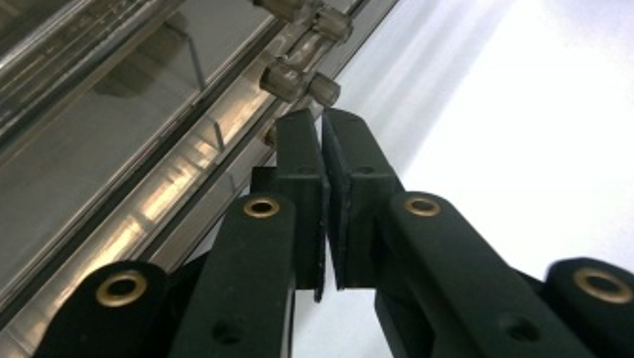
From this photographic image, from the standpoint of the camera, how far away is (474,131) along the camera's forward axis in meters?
0.18

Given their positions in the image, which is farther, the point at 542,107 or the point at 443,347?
the point at 542,107

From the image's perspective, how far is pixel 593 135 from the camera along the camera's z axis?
0.19m

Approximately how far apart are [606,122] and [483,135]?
0.06 m

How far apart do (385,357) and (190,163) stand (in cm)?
9.4

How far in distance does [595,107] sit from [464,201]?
0.271ft

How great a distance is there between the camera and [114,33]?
6.0 cm

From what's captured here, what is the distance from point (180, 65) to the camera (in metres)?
0.08

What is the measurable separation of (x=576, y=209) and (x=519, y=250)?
3.2cm

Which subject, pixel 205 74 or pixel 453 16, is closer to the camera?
pixel 205 74

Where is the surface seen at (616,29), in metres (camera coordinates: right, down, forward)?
(0.149, -0.075, 0.213)

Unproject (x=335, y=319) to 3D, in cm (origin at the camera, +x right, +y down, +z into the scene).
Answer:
(0.6, 4.9, 14.8)

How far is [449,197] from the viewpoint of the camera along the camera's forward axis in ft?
0.56

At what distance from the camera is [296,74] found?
4.13 inches

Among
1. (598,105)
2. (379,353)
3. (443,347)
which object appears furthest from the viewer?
(598,105)

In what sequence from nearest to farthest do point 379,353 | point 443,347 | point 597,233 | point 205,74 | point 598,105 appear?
1. point 443,347
2. point 205,74
3. point 379,353
4. point 597,233
5. point 598,105

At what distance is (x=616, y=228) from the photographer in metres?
0.17

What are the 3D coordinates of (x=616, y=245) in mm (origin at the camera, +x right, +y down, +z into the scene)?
(116, 26, 170)

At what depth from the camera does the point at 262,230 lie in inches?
2.78

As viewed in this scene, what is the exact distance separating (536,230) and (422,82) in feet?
0.25

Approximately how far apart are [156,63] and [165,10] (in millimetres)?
13

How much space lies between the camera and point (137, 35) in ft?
0.21

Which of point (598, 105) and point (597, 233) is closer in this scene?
point (597, 233)
